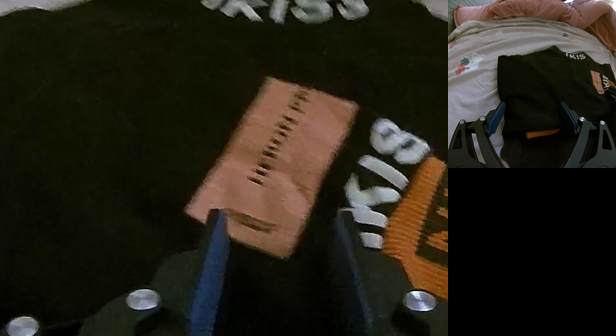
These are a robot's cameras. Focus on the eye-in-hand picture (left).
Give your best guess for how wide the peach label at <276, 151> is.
4 cm.
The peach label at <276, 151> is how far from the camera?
16 cm.
